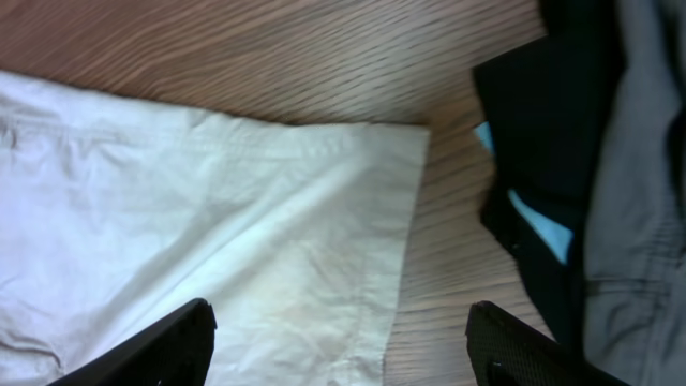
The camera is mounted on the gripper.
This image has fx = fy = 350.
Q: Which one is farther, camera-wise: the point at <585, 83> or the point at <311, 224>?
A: point at <311, 224>
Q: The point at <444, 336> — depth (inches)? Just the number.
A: 10.3
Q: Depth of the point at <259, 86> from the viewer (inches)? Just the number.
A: 9.2
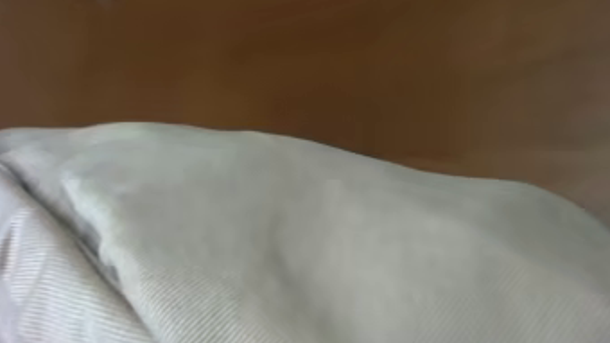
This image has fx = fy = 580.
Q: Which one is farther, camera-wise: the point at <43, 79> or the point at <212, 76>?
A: point at <43, 79>
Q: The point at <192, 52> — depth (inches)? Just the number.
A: 35.8
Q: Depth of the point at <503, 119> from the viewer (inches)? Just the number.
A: 22.5
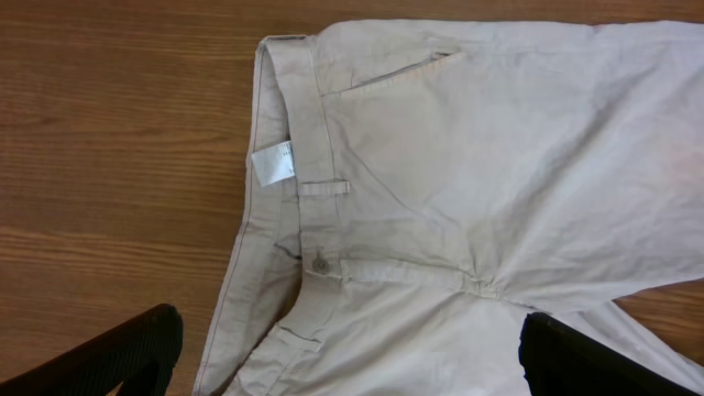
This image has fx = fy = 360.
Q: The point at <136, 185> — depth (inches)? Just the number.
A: 15.0
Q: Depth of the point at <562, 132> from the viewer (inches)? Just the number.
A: 15.5
